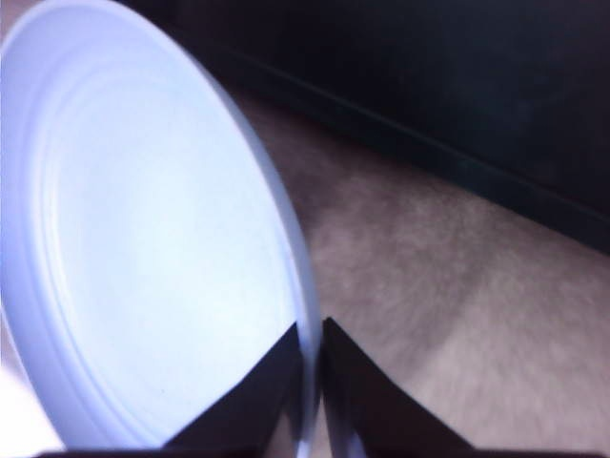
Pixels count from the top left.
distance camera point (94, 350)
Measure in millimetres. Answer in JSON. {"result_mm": 201}
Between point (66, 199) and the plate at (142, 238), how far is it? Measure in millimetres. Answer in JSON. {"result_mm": 58}
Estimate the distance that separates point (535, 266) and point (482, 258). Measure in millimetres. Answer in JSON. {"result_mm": 17}
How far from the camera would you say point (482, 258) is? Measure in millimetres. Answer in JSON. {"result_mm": 155}
